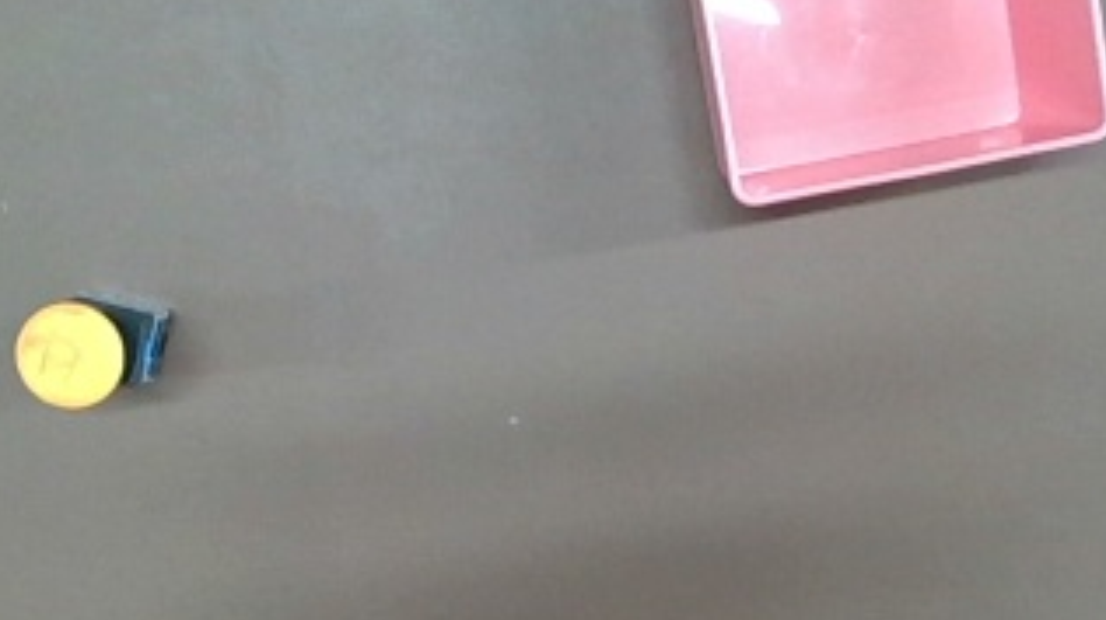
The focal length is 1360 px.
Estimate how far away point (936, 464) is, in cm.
58.6
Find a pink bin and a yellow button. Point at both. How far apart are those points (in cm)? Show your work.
Pink bin: at (897, 22), depth ≈ 55.6 cm
Yellow button: at (64, 348), depth ≈ 49.3 cm
Gap across the image ≈ 34.8 cm
Depth gap = 55.6 − 49.3 = 6.3 cm
Distance = √(gap across the image² + depth gap²) = √(34.8² + 6.3²) = 35.4 cm
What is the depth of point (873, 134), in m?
0.562
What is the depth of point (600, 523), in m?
0.587
